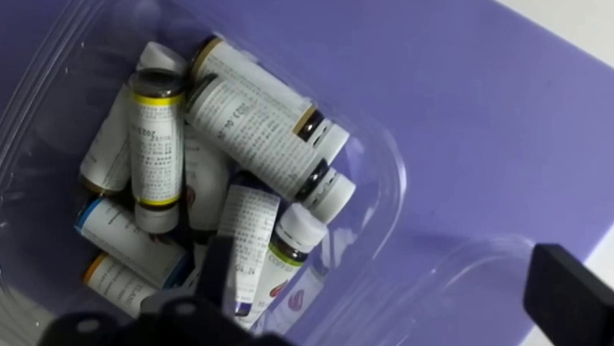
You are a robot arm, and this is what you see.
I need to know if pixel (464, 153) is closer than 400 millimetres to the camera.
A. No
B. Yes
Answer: B
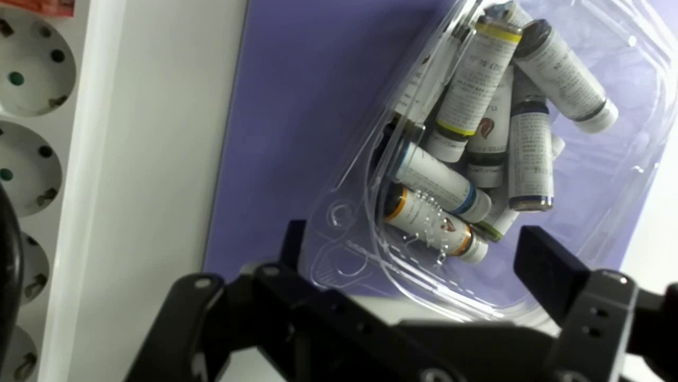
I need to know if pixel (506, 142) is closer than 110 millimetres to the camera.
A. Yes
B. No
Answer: B
